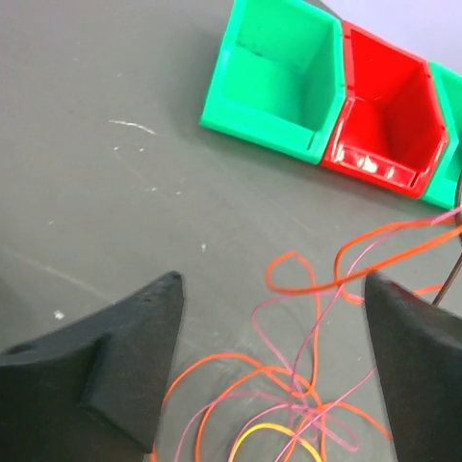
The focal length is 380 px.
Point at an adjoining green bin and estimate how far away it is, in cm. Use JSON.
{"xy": [276, 95], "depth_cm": 44.0}
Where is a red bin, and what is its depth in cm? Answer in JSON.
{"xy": [390, 139], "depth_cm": 47.5}
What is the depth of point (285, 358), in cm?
28.8
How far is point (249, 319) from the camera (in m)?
0.293
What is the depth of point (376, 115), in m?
0.501
